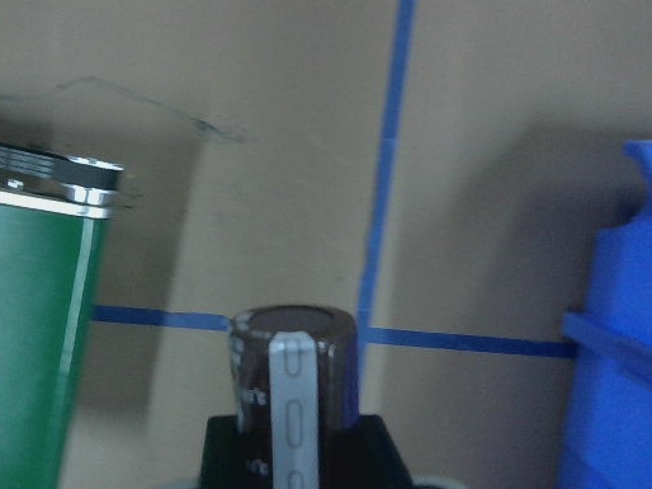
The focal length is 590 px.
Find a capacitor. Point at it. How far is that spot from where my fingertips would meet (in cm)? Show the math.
Where the fingertips would meet: at (294, 450), depth ≈ 16.0 cm
Capacitor: at (293, 353), depth ≈ 12.4 cm
Forward = object depth - fingertip depth = 12.4 - 16.0 = -3.6 cm
Right of the fingertips ≈ -0.3 cm
Down from the fingertips ≈ -3.4 cm
Distance = sqrt(forward^2 + right^2 + down^2) = sqrt((-3.6)^2 + (-0.3)^2 + (-3.4)^2) = 5.0 cm
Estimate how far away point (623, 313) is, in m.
0.322
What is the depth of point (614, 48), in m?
0.332
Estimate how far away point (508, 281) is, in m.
0.350
